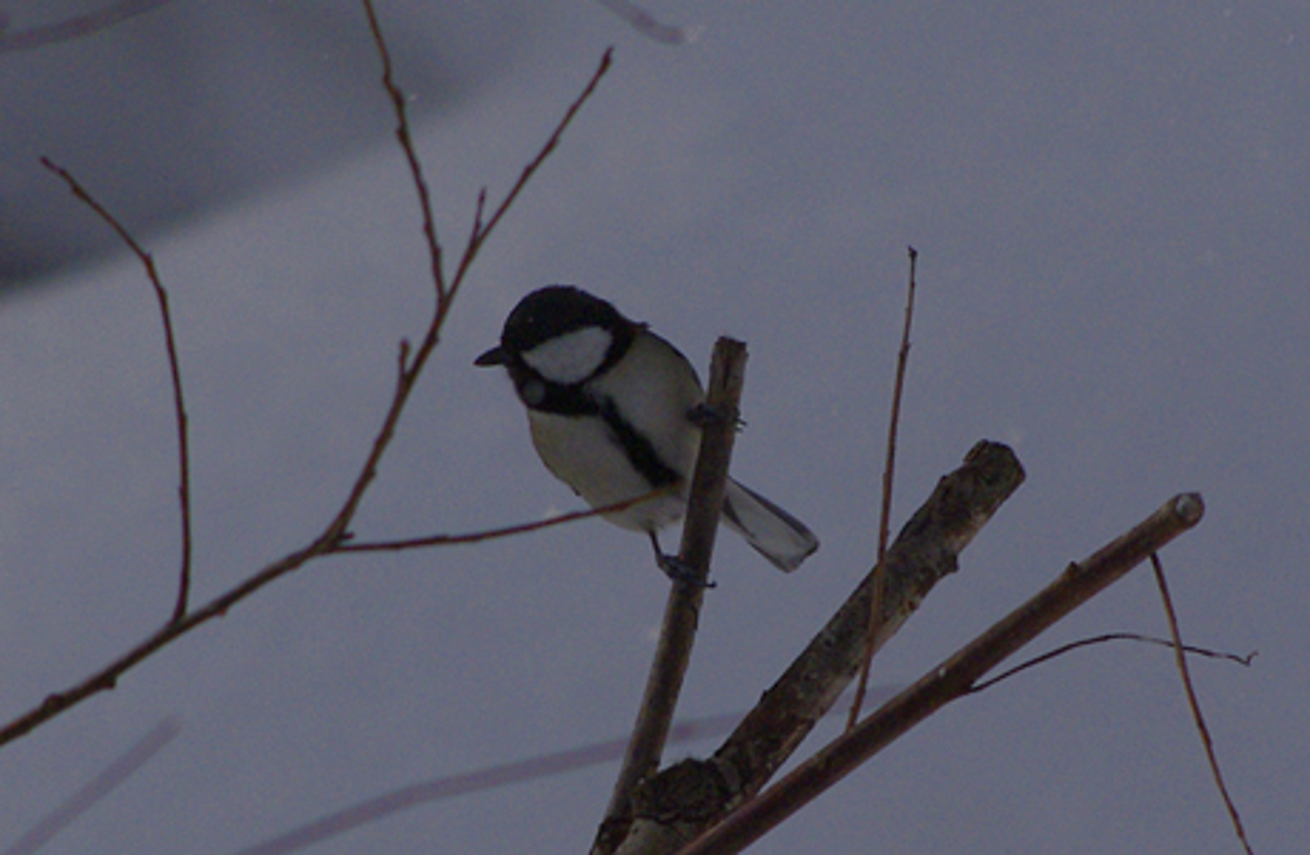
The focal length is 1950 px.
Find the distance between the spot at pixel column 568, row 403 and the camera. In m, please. 0.628 m
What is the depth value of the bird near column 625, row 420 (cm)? 62.2 cm
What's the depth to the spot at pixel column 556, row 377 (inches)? 24.8 in
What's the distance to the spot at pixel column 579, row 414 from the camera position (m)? 0.627 m
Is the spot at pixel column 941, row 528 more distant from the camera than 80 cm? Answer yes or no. no
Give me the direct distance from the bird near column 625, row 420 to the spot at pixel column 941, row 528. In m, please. 0.136 m
